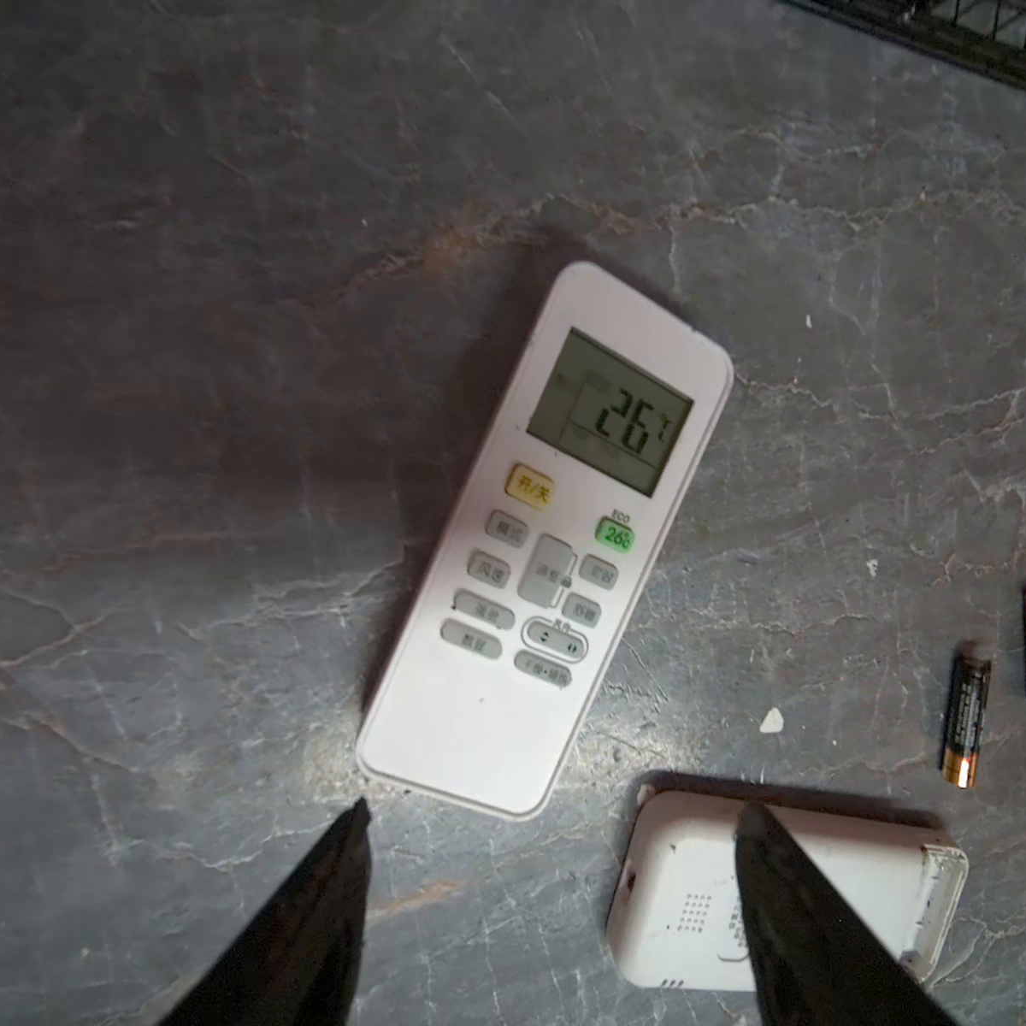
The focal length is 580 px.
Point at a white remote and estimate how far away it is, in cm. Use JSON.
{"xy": [619, 390], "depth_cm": 14.7}
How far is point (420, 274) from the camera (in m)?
0.145
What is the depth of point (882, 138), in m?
0.174
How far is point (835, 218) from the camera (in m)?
0.173
